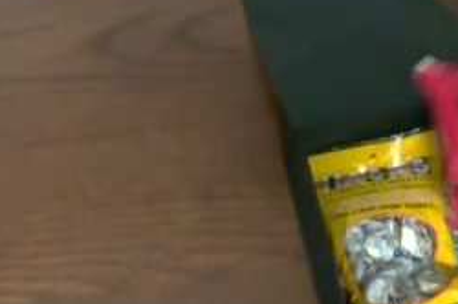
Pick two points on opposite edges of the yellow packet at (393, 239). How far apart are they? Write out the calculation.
Real size ≈ 8.8 cm
Opposite edges: (335, 256), (446, 225)
Size in pixels = √((446 − 335)² + (256 − 225)²) = 115 px
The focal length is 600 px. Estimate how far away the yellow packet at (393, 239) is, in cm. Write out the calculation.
Depth = focal length × real size / size in pixels = 600 × 8.8 / 115 = 45.9 cm
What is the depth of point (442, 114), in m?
0.436
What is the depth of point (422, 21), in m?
0.584
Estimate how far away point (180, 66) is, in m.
0.608
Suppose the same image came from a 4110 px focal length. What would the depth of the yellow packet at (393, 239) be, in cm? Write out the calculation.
Depth = focal length × real size / size in pixels = 4110 × 8.8 / 115 = 314.5 cm
